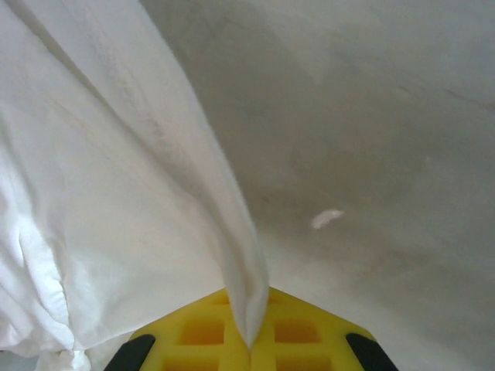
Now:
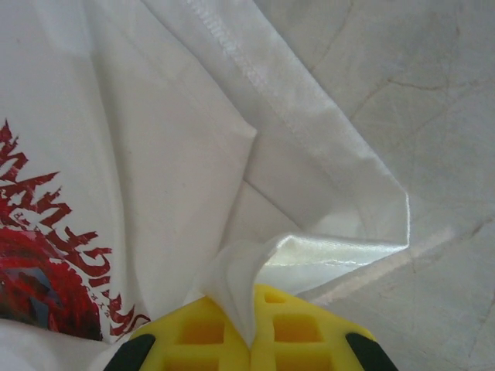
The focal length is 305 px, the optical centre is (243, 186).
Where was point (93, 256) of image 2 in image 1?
out of view
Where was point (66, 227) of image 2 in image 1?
out of view
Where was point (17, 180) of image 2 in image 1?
out of view
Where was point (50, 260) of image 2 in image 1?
out of view
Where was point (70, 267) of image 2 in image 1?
out of view
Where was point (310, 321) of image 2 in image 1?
on the gripper
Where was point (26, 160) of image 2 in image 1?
out of view
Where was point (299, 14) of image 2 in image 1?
out of view
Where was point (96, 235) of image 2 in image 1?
out of view
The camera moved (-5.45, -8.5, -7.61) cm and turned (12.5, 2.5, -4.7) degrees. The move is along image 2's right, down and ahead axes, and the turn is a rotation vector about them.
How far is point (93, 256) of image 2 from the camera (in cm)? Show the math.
In image 1: out of view, so can't triangulate
Estimated depth ≈ 23.2 cm
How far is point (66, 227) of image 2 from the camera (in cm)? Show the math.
In image 1: out of view, so can't triangulate
Estimated depth ≈ 23.2 cm
